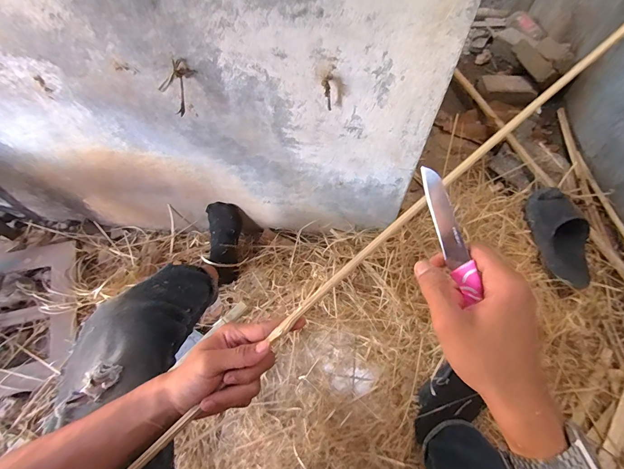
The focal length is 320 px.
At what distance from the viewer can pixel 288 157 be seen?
0.675 metres

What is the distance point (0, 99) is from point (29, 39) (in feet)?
0.713

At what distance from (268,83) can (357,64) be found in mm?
148

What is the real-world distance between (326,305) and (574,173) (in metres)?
0.924

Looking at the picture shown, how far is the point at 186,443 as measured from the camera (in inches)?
28.22

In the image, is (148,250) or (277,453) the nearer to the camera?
(277,453)

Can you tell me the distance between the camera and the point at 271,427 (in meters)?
0.715

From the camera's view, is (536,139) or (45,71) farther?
(536,139)

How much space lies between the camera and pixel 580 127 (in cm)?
113.6

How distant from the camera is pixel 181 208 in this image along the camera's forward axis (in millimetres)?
900

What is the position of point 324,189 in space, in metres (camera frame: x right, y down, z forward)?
(0.030, -0.106, 0.753)

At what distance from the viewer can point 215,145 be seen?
66.6 centimetres

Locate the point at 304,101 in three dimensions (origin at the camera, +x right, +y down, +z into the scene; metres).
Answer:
(-0.013, -0.228, 0.547)

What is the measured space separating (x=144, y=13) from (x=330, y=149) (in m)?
0.361

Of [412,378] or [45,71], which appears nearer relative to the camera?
[45,71]

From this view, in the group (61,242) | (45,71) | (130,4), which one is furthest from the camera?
(61,242)

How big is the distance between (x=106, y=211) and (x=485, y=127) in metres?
1.323

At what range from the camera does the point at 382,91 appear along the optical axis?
51.6cm

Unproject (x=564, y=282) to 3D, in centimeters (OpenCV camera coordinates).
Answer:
(60.8, 11.6, 77.1)

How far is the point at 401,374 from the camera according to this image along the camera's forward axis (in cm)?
77.0

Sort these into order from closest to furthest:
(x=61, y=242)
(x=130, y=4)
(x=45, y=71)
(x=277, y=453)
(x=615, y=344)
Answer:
1. (x=130, y=4)
2. (x=45, y=71)
3. (x=277, y=453)
4. (x=615, y=344)
5. (x=61, y=242)

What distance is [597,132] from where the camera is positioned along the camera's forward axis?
1.053 m

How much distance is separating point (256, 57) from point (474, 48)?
141.1 cm
